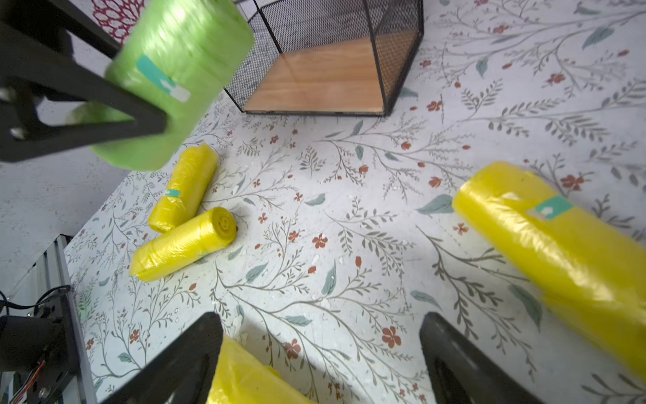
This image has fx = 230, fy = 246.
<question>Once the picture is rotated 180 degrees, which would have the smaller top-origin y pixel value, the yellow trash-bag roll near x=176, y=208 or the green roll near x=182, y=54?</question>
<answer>the yellow trash-bag roll</answer>
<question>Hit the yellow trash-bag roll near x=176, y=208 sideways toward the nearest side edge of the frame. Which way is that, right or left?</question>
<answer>left</answer>
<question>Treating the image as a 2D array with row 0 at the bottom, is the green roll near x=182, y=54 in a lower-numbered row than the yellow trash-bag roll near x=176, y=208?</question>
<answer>no</answer>
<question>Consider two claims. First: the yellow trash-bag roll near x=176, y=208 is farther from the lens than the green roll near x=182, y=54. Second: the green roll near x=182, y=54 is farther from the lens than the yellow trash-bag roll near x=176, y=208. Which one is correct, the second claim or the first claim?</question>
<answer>the first claim</answer>
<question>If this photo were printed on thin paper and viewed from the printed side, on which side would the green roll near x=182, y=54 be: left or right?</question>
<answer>left</answer>
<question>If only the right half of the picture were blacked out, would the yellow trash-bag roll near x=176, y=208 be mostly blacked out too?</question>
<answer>no</answer>
